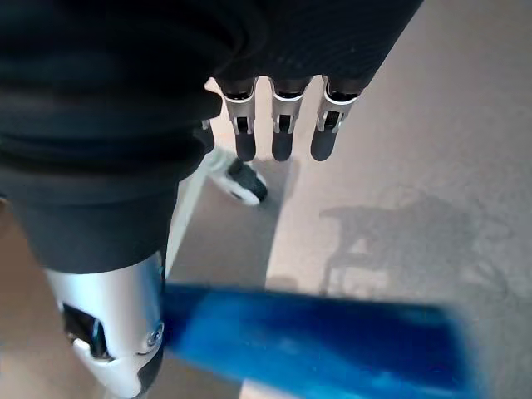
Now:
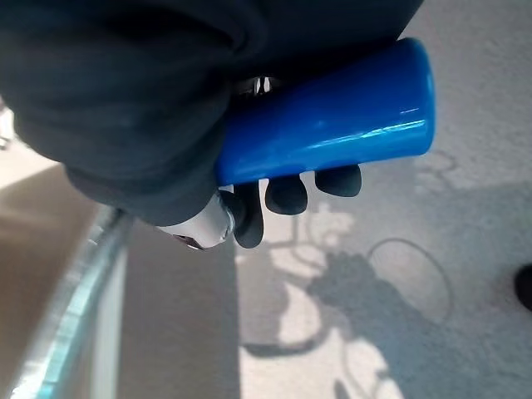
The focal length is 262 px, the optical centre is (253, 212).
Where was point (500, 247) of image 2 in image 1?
[515, 371]
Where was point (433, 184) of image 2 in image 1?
[462, 286]
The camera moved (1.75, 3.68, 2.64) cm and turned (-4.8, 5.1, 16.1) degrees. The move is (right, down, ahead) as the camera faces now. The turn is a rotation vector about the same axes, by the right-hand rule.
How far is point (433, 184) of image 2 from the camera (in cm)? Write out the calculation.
In image 1: (462, 286)
Lens distortion: small
With the camera's turn undone = (462, 286) rotated by (4.8, -5.1, -16.1) degrees = (433, 206)
Shift in y = 206 - 184 = 22 px
Pixels from centre = 206 - 212 = -6 px
Depth = (focal length · move down - pixels from centre · move ahead) / shift = (262 · 3.68 - (-6) · 2.64) / 22 = (964.16 - (-15.84)) / 22 = 980 / 22 = 44.5 cm
